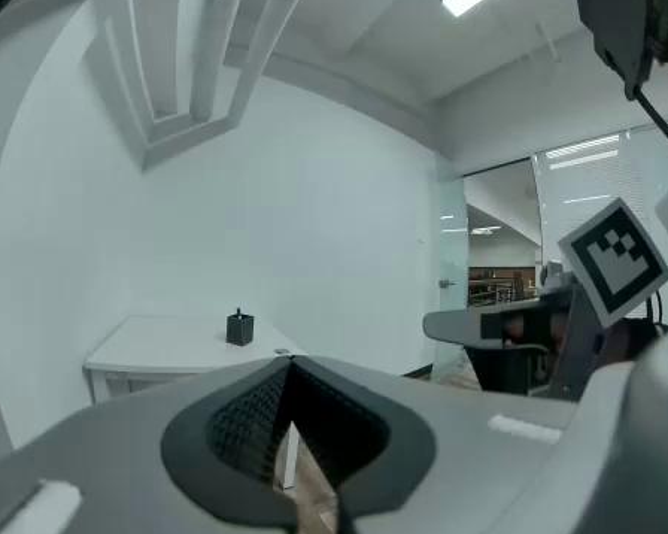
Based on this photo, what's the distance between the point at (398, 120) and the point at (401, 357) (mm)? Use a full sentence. The distance from the point at (398, 120) to the point at (401, 357) is 2676 mm.
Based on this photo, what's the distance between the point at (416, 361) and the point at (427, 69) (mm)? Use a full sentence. The distance from the point at (416, 361) to the point at (427, 69) is 3653 mm.
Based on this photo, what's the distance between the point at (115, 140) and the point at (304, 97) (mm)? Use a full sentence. The distance from the point at (115, 140) to the point at (304, 97) is 1490 mm.
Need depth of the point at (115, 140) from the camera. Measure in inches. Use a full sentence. Relative to the camera, the point at (115, 140) sits at a depth of 21.5 in.
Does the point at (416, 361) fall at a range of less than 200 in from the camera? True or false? True.
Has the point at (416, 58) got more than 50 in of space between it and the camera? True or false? True.
